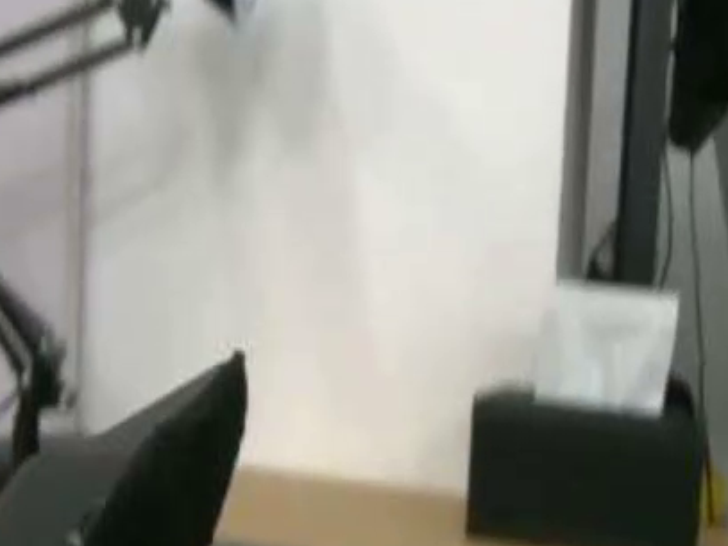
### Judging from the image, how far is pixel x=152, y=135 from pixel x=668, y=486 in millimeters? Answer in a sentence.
The real-world distance between pixel x=152, y=135 and pixel x=668, y=486 is approximately 628mm.

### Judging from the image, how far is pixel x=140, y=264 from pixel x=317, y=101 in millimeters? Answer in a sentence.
The real-world distance between pixel x=140, y=264 and pixel x=317, y=101 is approximately 240mm.

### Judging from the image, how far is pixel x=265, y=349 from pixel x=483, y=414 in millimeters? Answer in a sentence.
The real-world distance between pixel x=265, y=349 and pixel x=483, y=414 is approximately 317mm.

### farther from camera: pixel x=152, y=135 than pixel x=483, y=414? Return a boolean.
true

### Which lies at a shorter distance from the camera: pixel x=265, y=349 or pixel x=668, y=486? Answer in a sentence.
Measured from the camera, the closer of pixel x=265, y=349 and pixel x=668, y=486 is pixel x=668, y=486.

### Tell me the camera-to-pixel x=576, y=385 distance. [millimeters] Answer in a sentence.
Pixel x=576, y=385 lies at roughly 774mm from the camera.

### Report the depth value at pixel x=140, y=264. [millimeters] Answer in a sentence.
Along the camera's viewing axis, pixel x=140, y=264 is 1020mm out.

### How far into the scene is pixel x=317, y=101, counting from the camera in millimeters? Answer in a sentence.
The range from the camera to pixel x=317, y=101 is 969mm.

